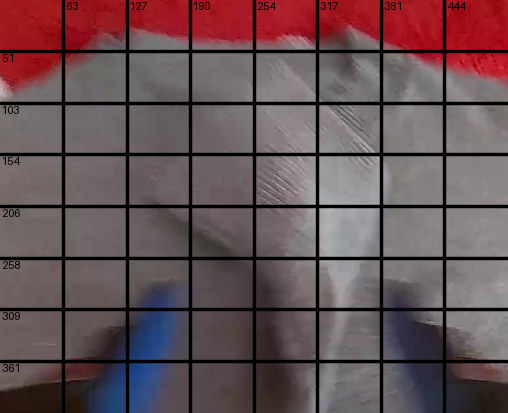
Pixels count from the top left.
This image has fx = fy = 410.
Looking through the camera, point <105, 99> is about 19.9 centimetres away.
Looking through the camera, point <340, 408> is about 14.3 centimetres away.
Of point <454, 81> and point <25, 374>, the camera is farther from point <454, 81>.
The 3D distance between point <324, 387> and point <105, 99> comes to 17.3 centimetres.
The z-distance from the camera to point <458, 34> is 22.3 centimetres.
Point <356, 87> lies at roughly 21.1 centimetres from the camera.
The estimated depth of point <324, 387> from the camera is 14.6 centimetres.
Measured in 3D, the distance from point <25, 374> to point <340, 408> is 12.9 centimetres.
